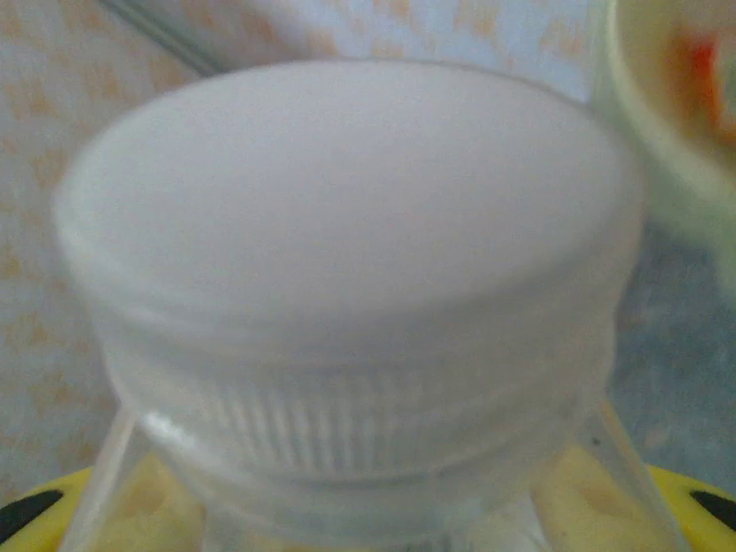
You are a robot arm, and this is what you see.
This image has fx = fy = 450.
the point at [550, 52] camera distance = 18.8 inches.
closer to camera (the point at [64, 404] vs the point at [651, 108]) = The point at [651, 108].
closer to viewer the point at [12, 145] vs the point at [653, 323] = The point at [653, 323].
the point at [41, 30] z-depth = 23.3 inches.
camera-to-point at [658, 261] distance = 15.7 inches.
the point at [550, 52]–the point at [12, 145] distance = 26.5 inches.
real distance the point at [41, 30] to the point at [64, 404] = 20.2 inches.
